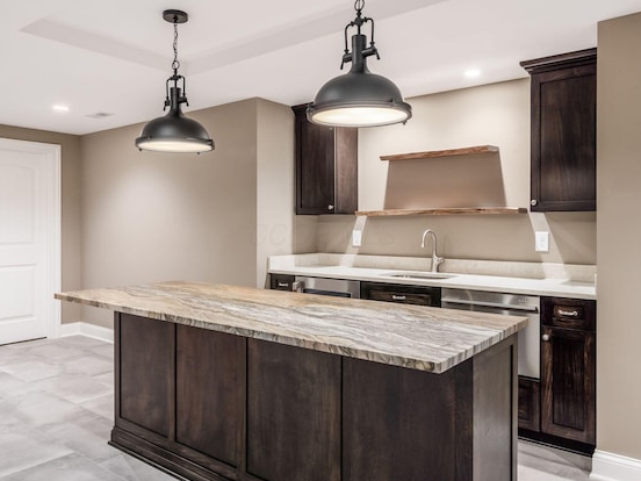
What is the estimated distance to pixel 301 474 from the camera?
221 centimetres

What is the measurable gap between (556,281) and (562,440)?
1.01 m

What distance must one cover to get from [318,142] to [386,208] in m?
0.83

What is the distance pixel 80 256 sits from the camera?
6.27 meters

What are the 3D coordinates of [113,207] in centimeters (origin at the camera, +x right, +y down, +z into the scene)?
(-232, -37, 580)

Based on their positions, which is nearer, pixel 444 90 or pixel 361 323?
pixel 361 323

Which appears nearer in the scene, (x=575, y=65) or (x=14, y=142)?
(x=575, y=65)

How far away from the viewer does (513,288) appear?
3.16m

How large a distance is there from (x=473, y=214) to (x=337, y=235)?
1387 mm

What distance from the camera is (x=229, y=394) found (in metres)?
2.47

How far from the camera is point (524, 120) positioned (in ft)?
12.4

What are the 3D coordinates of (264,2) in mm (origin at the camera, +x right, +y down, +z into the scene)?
(-294, -1241, 2689)

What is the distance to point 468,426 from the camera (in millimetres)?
1769

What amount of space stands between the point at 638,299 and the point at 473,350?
1430mm

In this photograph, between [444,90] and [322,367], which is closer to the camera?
[322,367]

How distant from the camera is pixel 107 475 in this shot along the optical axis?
2.77 m

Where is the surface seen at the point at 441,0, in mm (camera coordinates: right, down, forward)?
(590, -1166, 2499)

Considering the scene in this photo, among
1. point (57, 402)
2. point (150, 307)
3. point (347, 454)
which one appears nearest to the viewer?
point (347, 454)

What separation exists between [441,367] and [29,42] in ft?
9.93

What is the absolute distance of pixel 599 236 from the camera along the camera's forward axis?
2.72m

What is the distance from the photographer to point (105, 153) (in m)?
5.89

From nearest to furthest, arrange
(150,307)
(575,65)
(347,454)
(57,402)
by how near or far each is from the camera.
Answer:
(347,454) → (150,307) → (575,65) → (57,402)

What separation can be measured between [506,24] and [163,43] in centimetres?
207
